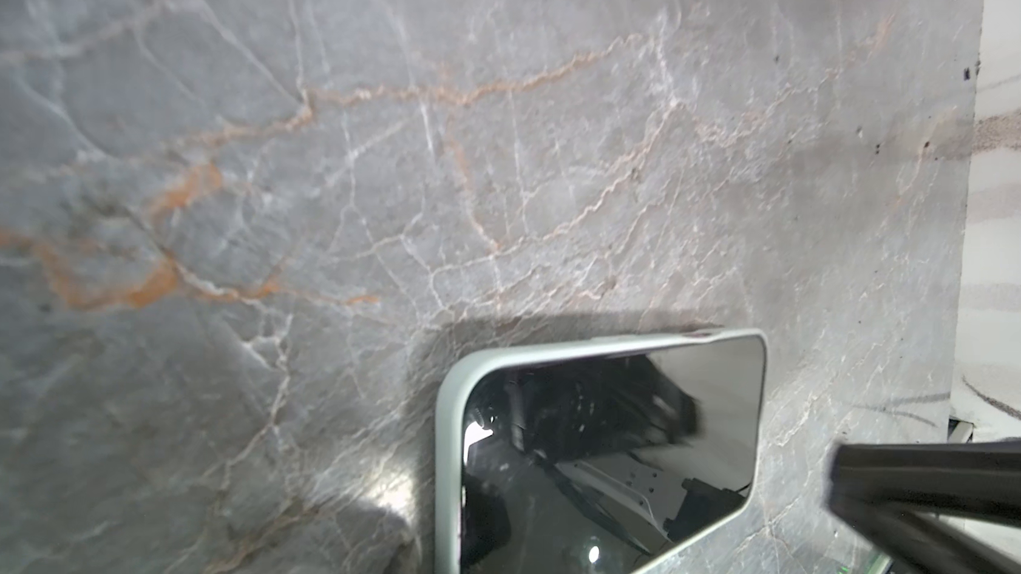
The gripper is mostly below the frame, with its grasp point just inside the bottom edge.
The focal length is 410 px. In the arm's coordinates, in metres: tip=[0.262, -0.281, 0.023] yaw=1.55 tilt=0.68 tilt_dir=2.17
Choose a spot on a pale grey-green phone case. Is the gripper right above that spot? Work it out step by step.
Pale grey-green phone case: pixel (448, 478)
Spot straight below the gripper: (475, 557)
Error right in the picture ~ -0.006 m
Error up in the picture ~ 0.020 m
Picture right, in the arm's axes = (cos(yaw), sin(yaw)) = (cos(1.55), sin(1.55)) = (0.021, 1.000)
Picture up, in the arm's axes = (-sin(yaw), cos(yaw)) = (-1.000, 0.021)
Move = error right * picture right + error up * picture up = -0.006 * (0.021, 1.000) + 0.020 * (-1.000, 0.021) = (-0.020, -0.006) m
New position = tip + move = (0.262, -0.281) + (-0.020, -0.006) = (0.242, -0.287) m
Length of the move = sqrt((-0.020)**2 + (-0.006)**2) = 0.021 m
Lined up (within 0.02 m)? 0.021 >= 0.02, so no
